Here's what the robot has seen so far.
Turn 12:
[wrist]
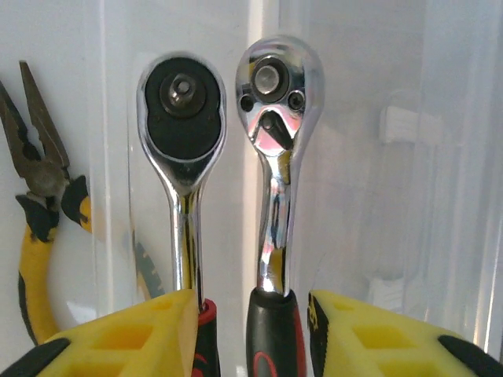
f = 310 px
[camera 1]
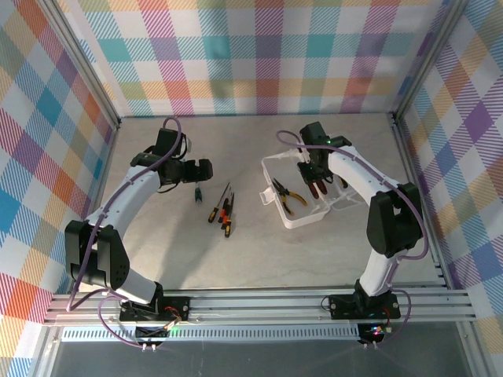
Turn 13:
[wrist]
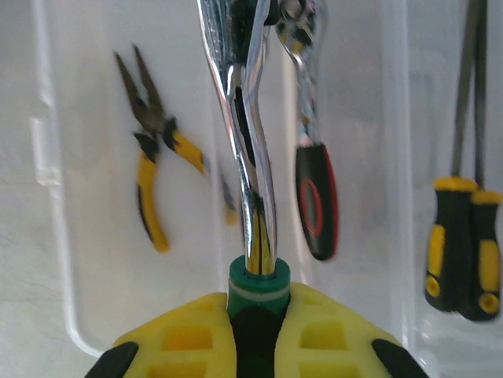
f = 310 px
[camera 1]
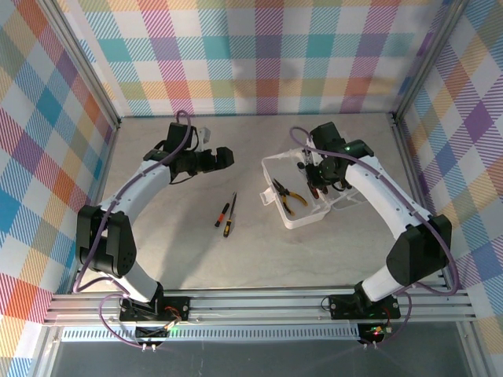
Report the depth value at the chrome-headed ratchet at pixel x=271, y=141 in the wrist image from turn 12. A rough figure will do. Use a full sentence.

Relative to the camera, the chrome-headed ratchet at pixel x=271, y=141 in the wrist image from turn 12 sits at a depth of 95 mm.

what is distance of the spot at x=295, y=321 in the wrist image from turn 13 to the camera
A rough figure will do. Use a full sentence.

The depth of the spot at x=295, y=321 in the wrist image from turn 13 is 71 mm.

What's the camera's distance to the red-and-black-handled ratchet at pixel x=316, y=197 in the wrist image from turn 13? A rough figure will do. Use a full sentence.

The picture puts the red-and-black-handled ratchet at pixel x=316, y=197 in the wrist image from turn 13 at a depth of 164 mm.

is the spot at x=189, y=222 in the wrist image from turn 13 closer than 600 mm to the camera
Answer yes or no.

Yes.

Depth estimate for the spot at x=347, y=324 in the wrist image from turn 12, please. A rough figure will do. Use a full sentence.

The spot at x=347, y=324 in the wrist image from turn 12 is at a depth of 68 mm.

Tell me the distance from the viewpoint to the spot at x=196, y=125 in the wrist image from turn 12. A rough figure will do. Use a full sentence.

From the lens, the spot at x=196, y=125 in the wrist image from turn 12 is about 93 mm away.

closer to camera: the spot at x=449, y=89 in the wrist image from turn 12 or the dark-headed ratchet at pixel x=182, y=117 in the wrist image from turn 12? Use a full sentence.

For the spot at x=449, y=89 in the wrist image from turn 12 versus the dark-headed ratchet at pixel x=182, y=117 in the wrist image from turn 12, closer to the camera is the dark-headed ratchet at pixel x=182, y=117 in the wrist image from turn 12.

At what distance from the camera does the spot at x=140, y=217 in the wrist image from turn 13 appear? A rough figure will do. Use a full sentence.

From where the picture was taken, the spot at x=140, y=217 in the wrist image from turn 13 is about 252 mm away.

